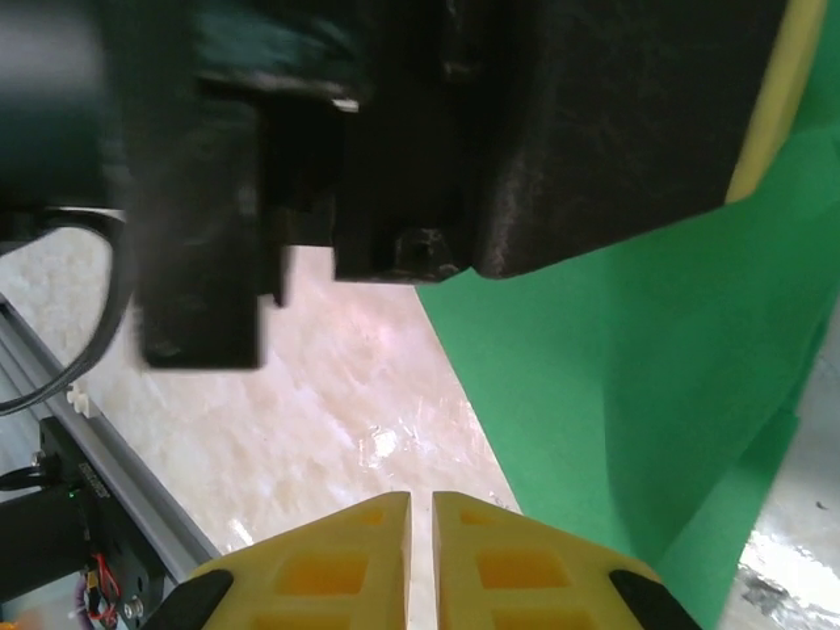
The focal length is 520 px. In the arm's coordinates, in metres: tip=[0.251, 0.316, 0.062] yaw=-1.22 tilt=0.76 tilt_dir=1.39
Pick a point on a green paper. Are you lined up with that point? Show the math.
Green paper: pixel (634, 373)
Where the gripper would land if it went straight down: (555, 438)
Error right in the picture ≈ 0.020 m
Error up in the picture ≈ 0.020 m
Picture right, in the arm's axes = (cos(yaw), sin(yaw)) = (cos(-1.22), sin(-1.22)) = (0.344, -0.939)
Picture up, in the arm's axes = (-sin(yaw), cos(yaw)) = (0.939, 0.344)
Move = error right × picture right + error up × picture up = 0.020 × (0.344, -0.939) + 0.020 × (0.939, 0.344) = (0.026, -0.012) m
Goal = tip + move = (0.251, 0.316) + (0.026, -0.012) = (0.277, 0.304) m
Length of the move = √(0.026² + (-0.012)²) = 0.029 m
Lined up (within 0.02 m)? 0.029 ≥ 0.02, so no
